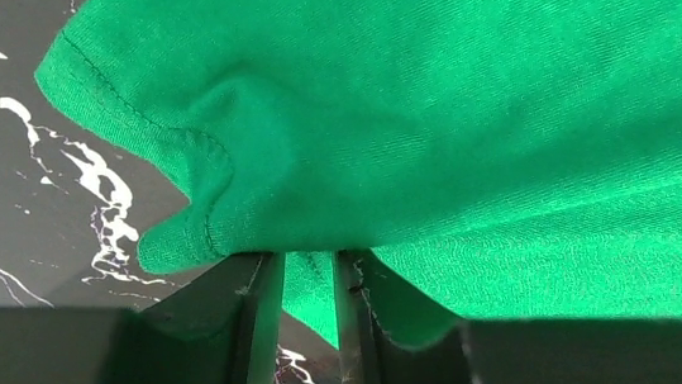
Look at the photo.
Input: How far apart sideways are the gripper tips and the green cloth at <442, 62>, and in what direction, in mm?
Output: Right by 31 millimetres
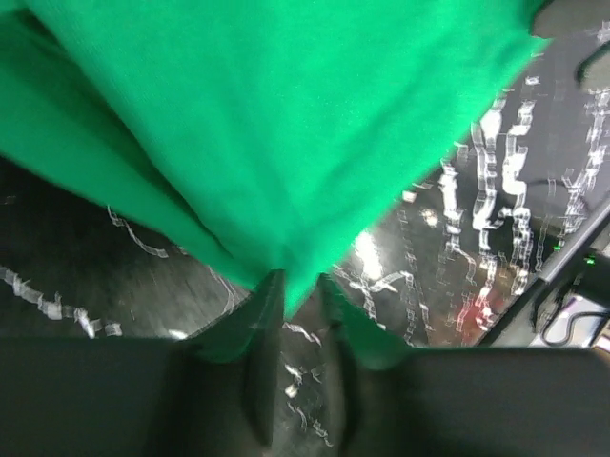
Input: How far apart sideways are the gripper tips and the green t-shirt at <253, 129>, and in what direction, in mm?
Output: Left by 17 millimetres
